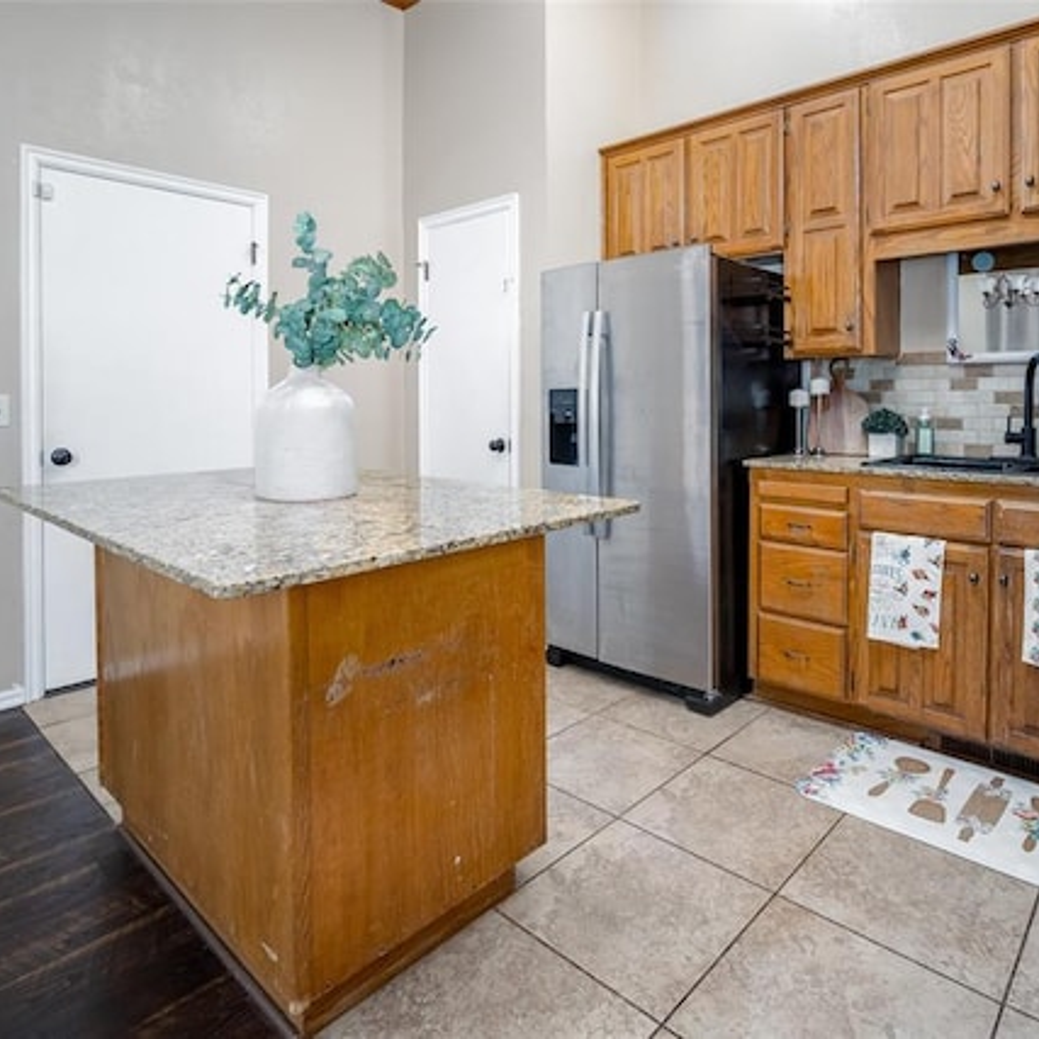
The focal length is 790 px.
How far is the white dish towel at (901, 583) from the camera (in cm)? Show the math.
Edge pixels: (906, 534), (906, 648)
Real span ≈ 37.5 cm
Span in the image = 648 - 534 = 114 px
Depth = focal length × real span / span in the image = 790 × 37.5 / 114 = 259.9 cm
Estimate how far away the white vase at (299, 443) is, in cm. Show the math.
Edge pixels: (306, 368), (306, 502)
Real span ≈ 31.0 cm
Span in the image = 502 - 368 = 134 px
Depth = focal length × real span / span in the image = 790 × 31.0 / 134 = 182.8 cm
